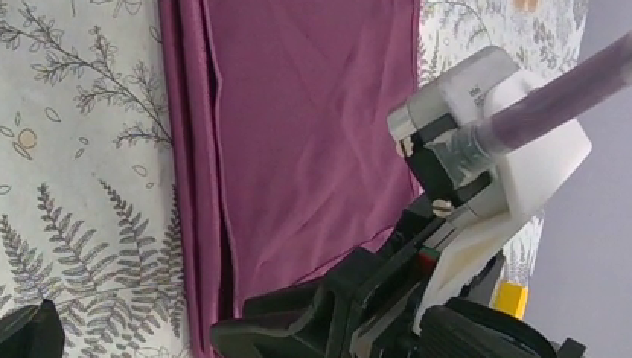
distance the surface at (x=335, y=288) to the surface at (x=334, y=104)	211 mm
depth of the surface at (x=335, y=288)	206 mm
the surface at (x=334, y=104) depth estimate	401 mm
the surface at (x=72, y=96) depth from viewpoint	253 mm
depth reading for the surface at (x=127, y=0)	270 mm
